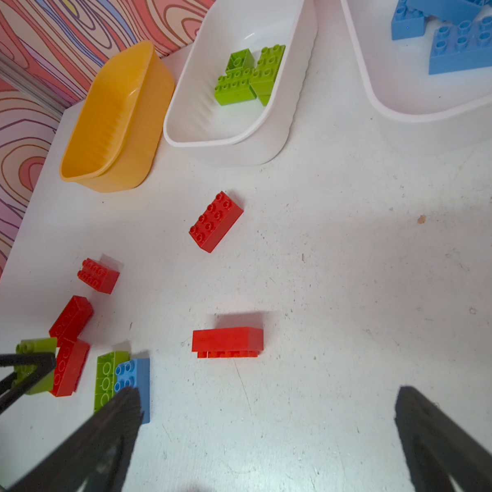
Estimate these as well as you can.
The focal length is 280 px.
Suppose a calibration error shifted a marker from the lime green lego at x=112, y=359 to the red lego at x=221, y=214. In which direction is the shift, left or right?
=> right
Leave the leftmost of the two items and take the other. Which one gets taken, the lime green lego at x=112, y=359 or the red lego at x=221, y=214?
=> the red lego
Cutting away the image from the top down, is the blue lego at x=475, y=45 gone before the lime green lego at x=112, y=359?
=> yes
